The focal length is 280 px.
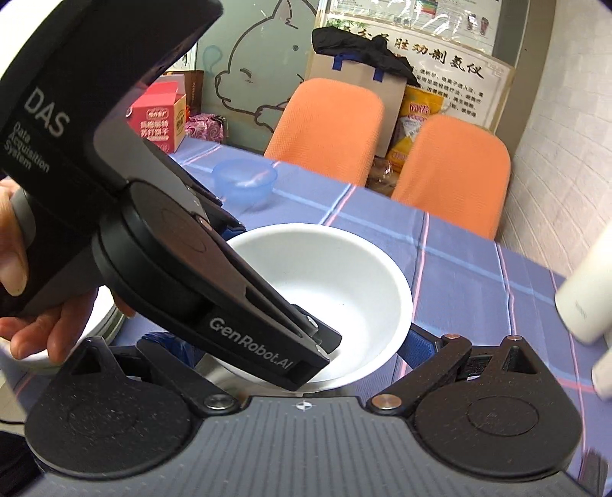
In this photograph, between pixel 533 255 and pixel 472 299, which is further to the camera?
pixel 533 255

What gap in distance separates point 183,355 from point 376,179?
1109 millimetres

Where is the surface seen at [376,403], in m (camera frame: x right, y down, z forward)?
(0.016, 0.034, 0.056)

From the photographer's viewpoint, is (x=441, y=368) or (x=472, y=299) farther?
(x=472, y=299)

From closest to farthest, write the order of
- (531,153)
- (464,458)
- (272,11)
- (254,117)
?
(464,458) < (531,153) < (272,11) < (254,117)

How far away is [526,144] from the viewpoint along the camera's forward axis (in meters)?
0.885

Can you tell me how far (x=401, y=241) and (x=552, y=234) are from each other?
60.0 centimetres

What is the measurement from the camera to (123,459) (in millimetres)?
32

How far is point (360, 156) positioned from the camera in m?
0.832

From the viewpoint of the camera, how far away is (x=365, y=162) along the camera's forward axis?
0.833 metres

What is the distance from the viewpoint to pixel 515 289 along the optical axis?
36.2 centimetres

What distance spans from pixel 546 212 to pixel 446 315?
70.4 cm

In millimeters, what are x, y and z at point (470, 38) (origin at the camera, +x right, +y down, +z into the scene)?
(697, -905, 812)

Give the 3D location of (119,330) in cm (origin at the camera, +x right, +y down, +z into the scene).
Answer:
(-17.2, 7.4, 21.3)

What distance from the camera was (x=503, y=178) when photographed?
0.745 m

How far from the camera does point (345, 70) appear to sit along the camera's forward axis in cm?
98.4

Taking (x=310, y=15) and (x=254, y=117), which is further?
(x=254, y=117)

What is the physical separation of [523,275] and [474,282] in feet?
0.468

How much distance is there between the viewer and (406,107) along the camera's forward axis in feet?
3.464

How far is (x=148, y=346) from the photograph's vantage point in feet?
0.252

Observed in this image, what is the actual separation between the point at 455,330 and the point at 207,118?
158.9cm

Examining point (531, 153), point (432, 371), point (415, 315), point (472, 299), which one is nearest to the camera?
point (432, 371)

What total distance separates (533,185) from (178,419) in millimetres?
1156
